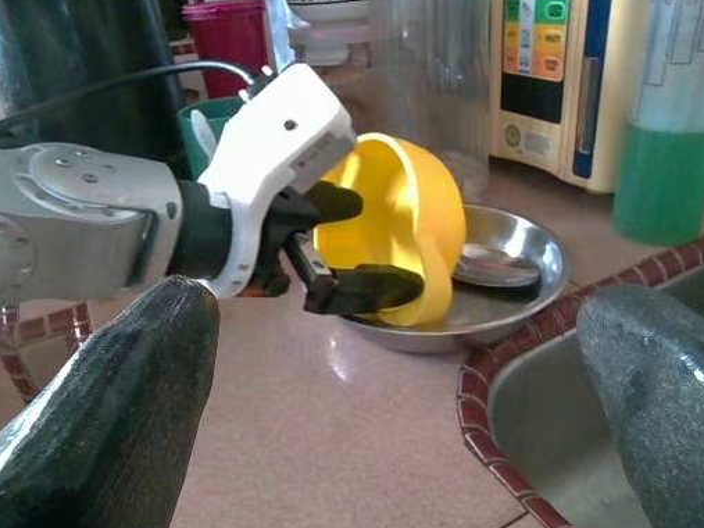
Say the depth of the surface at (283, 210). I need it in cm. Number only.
26.6
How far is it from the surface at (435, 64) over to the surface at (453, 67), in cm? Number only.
1.4
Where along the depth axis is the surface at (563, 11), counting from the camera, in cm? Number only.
40.6
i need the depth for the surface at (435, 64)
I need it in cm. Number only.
41.6
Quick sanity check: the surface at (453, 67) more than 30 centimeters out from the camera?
Yes
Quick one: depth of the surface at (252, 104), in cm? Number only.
26.4
